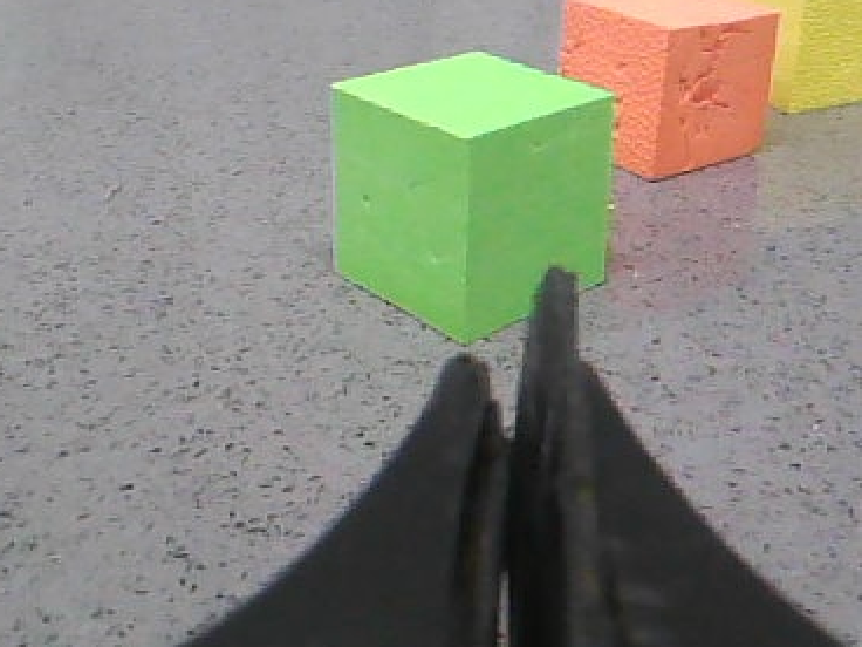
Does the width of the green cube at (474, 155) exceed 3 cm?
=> Yes.
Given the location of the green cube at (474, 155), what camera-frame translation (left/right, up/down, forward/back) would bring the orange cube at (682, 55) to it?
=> 7.1 cm to the left, 4.0 cm down, 12.4 cm back.
